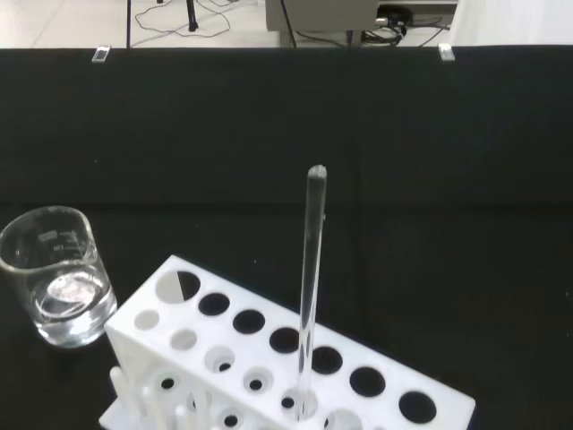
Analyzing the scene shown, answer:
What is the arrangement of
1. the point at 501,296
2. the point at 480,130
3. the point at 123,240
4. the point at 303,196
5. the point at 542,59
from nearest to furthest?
the point at 501,296 → the point at 123,240 → the point at 303,196 → the point at 480,130 → the point at 542,59

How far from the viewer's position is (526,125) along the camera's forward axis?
2.208 ft

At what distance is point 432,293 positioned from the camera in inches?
19.29

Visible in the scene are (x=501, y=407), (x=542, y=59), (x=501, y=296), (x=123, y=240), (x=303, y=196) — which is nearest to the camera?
(x=501, y=407)

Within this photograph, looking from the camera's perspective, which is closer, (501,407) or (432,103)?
(501,407)

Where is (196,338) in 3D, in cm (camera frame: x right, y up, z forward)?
(-6.0, -8.0, 35.7)

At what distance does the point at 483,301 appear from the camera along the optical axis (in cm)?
48.3

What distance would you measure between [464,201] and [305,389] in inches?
13.16

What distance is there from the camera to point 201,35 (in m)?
2.460

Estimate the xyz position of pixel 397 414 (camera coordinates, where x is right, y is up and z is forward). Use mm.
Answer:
(62, -113, 314)

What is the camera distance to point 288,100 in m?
0.718

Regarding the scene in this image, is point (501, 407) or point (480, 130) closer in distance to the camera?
point (501, 407)

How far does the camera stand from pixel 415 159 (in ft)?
2.058

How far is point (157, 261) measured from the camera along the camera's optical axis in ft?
1.699

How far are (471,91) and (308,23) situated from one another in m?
1.654

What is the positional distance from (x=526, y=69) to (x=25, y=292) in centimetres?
69.1

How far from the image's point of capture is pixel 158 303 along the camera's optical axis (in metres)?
0.373

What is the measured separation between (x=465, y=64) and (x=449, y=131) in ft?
0.558

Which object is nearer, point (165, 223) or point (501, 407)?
point (501, 407)

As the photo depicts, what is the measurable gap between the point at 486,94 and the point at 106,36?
2121mm

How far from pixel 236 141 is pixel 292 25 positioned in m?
1.748

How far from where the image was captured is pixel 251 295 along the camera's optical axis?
1.239 ft

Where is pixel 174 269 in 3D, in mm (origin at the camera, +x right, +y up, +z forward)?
(-83, -39, 397)
